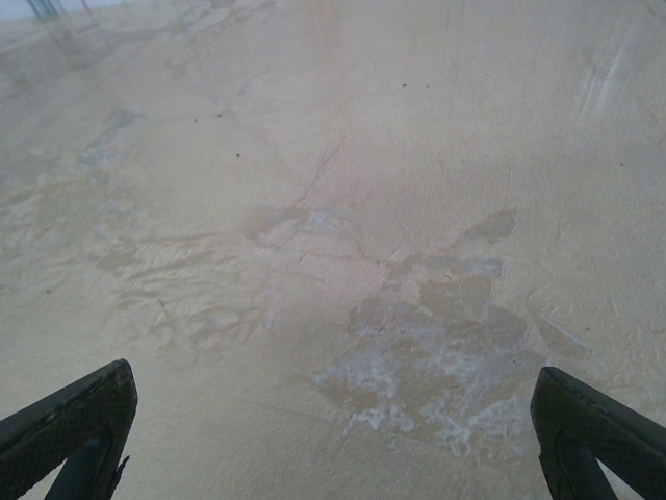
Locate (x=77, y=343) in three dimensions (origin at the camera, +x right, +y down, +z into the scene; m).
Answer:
(-0.109, 0.041, 0.175)

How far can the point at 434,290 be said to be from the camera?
170 millimetres

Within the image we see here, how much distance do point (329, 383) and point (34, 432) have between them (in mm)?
102

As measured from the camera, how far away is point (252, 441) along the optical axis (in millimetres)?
143

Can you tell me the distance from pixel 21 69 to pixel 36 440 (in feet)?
1.273

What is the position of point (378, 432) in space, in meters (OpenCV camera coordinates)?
(0.016, 0.063, 0.140)

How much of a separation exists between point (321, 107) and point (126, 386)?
8.10 inches

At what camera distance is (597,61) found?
248 mm

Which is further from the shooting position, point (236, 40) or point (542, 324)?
point (236, 40)

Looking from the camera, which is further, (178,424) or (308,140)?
(308,140)

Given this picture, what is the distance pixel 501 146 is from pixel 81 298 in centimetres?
22.1

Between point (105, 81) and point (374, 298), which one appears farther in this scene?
point (105, 81)

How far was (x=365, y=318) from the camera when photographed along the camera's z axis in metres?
0.166

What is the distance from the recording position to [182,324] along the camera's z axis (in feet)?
0.573

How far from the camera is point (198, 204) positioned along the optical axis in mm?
217

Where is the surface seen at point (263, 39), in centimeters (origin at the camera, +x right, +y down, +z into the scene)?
(-5.2, -16.2, 31.8)

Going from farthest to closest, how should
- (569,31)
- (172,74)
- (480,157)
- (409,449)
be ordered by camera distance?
1. (172,74)
2. (569,31)
3. (480,157)
4. (409,449)

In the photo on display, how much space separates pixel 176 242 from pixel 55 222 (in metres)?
0.077

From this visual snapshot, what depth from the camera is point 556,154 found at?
207mm

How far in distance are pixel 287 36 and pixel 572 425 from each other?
1.044ft

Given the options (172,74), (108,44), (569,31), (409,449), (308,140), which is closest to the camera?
(409,449)

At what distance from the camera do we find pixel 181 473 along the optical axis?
0.140 meters

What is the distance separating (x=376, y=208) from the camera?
0.200m
